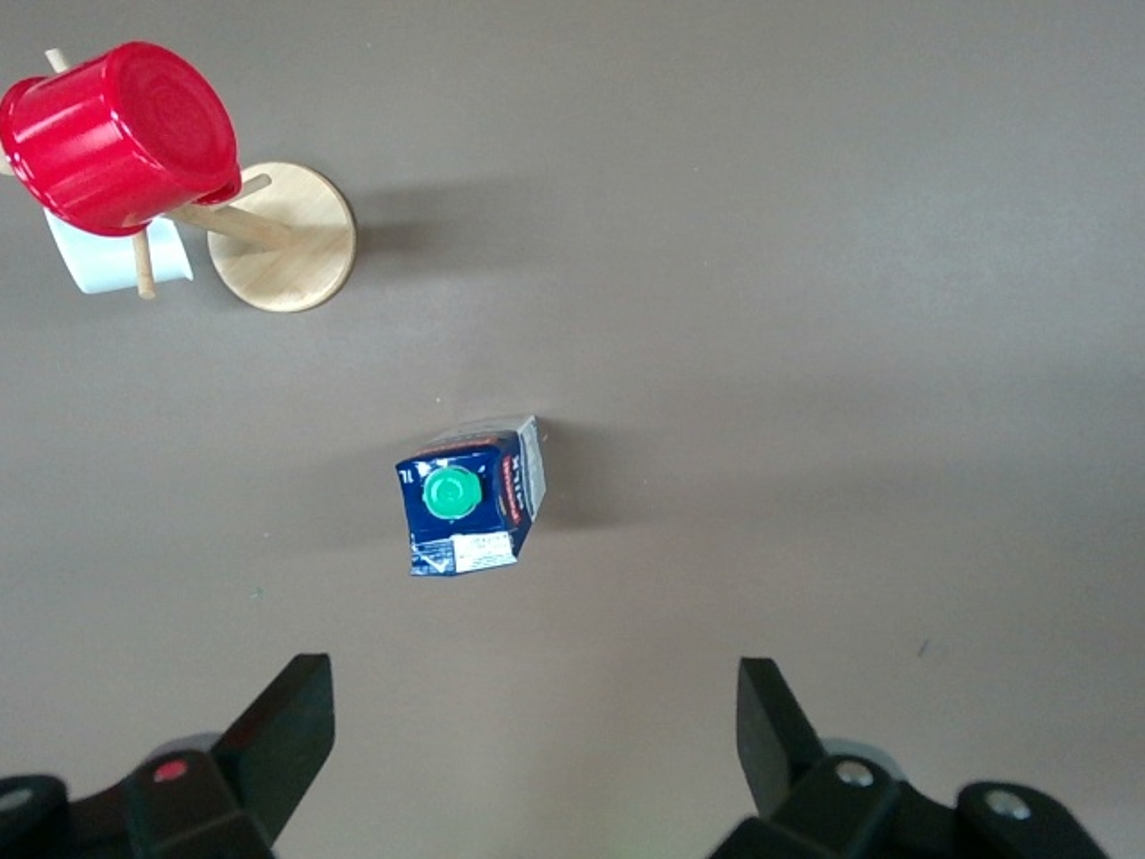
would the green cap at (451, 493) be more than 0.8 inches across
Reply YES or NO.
YES
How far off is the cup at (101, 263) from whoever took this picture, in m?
0.439 metres
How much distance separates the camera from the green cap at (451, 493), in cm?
42.6 centimetres
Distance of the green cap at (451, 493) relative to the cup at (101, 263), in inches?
10.6 inches
